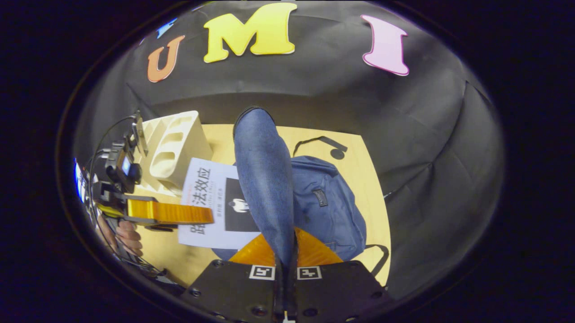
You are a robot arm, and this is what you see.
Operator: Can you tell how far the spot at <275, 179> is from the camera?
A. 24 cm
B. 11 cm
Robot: B. 11 cm
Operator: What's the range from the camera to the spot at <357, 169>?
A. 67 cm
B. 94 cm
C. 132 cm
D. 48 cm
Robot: D. 48 cm
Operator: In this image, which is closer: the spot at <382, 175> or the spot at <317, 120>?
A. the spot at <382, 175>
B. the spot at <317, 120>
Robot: B. the spot at <317, 120>
